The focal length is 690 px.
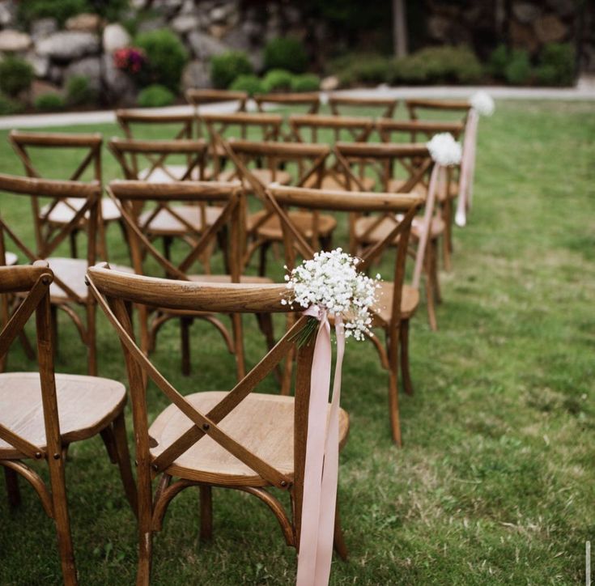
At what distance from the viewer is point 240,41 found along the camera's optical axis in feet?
61.5

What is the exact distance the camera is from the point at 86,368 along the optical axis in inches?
159

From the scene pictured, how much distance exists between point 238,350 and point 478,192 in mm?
5507

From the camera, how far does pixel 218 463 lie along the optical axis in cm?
210

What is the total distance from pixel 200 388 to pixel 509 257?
334 centimetres

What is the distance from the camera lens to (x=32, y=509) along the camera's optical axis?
282cm

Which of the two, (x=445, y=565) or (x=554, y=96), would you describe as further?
(x=554, y=96)

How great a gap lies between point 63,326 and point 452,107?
400cm

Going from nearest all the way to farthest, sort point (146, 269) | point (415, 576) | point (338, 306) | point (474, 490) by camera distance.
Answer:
point (338, 306)
point (415, 576)
point (474, 490)
point (146, 269)

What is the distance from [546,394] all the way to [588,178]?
5.66m

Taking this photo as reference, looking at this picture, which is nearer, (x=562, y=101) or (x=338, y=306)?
(x=338, y=306)

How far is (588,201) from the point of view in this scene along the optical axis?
7.64m

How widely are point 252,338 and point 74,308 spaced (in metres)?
1.33

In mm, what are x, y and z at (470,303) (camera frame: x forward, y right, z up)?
(5027, 1257, -79)

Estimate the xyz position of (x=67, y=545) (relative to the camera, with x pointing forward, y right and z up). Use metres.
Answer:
(2.20, -0.73, -0.80)

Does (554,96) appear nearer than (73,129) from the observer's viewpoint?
No

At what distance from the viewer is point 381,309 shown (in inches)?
130

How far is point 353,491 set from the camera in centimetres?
296

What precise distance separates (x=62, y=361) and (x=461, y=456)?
7.75 feet

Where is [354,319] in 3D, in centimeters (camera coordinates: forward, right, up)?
(181, 15, -7)

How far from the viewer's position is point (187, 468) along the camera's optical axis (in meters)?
2.07

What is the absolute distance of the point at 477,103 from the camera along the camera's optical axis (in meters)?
6.04

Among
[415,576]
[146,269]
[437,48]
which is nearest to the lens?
[415,576]
